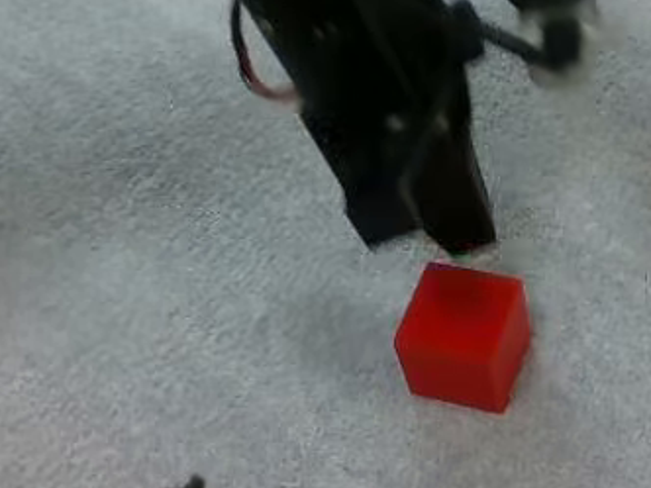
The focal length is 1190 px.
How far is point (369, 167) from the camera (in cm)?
39.8
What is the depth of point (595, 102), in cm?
57.3
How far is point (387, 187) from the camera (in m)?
0.389
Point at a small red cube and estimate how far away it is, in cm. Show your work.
Location: (463, 334)
Edge pixels: (448, 400), (477, 272)
Span in pixels = √((477 - 448)² + (400 - 272)²) = 131 px
Physical span ≈ 5.3 cm
Depth = focal length · physical span / span in pixels = 1190 · 5.3 / 131 = 48.1 cm
